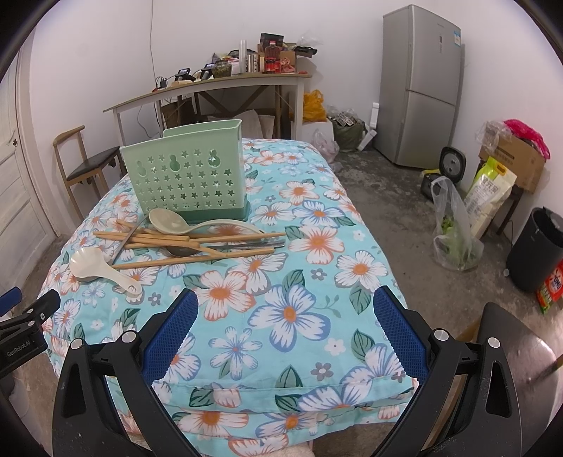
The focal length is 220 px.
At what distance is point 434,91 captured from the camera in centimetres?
125.2

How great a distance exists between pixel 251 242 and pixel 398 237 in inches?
38.97

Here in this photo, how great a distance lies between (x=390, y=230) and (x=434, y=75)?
1.50 meters

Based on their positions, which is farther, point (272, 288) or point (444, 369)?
point (272, 288)

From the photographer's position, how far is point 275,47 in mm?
1057

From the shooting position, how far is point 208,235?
0.28 metres

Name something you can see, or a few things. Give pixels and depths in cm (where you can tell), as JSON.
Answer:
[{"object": "pale green utensil holder", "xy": [186, 179], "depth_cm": 27.4}, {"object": "smaller cream spoon", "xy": [172, 221], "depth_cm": 28.6}, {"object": "fridge", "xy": [422, 84], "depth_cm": 123.9}, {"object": "floral-covered table", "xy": [292, 313], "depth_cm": 20.2}, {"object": "big cream rice spoon", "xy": [95, 264]}, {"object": "black bin", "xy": [535, 250]}]

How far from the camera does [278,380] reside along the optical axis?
5.89 inches

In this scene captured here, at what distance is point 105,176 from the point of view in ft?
4.39

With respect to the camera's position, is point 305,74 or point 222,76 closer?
point 305,74

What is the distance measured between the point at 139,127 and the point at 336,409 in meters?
2.50

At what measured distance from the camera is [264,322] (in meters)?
0.19

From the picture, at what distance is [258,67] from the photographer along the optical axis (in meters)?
1.10

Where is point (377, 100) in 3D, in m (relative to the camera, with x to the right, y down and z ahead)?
(0.972, -1.417, 1.875)

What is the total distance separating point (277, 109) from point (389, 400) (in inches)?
70.92

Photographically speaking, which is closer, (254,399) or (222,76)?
(254,399)

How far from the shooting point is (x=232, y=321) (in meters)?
0.19

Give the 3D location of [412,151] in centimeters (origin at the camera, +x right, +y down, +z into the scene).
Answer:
(114.5, -73.5, 165.4)
